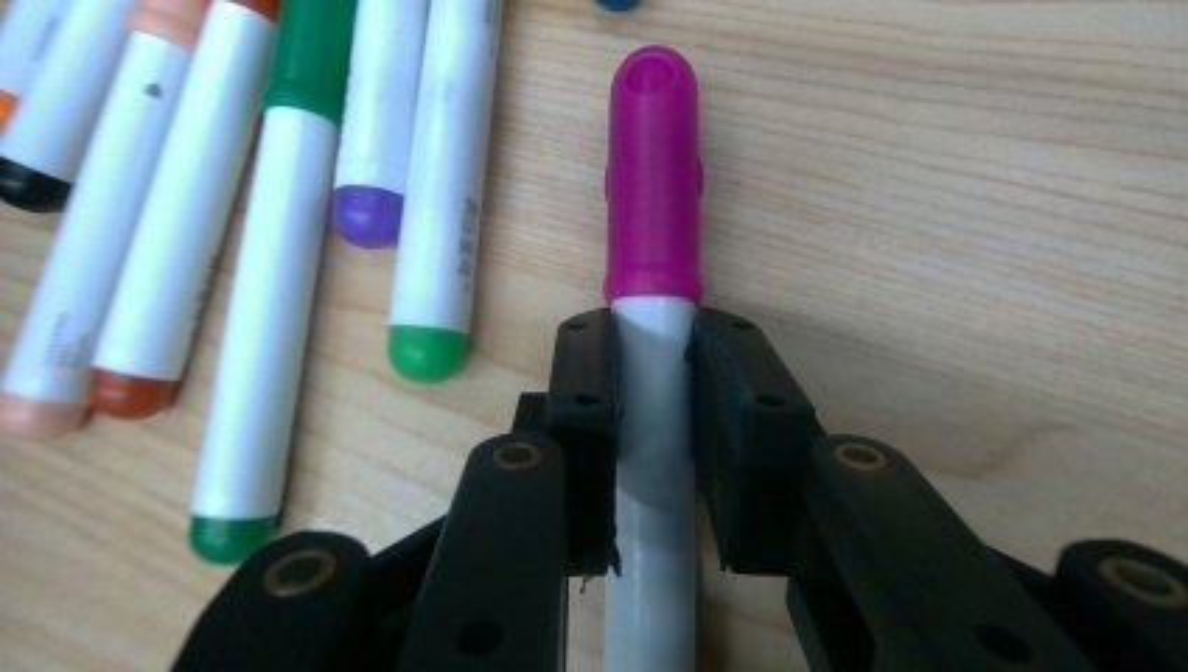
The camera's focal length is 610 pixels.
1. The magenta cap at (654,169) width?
About 0.015 meters.
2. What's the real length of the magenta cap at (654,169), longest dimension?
About 0.040 meters.
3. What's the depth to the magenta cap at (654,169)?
About 0.093 meters.
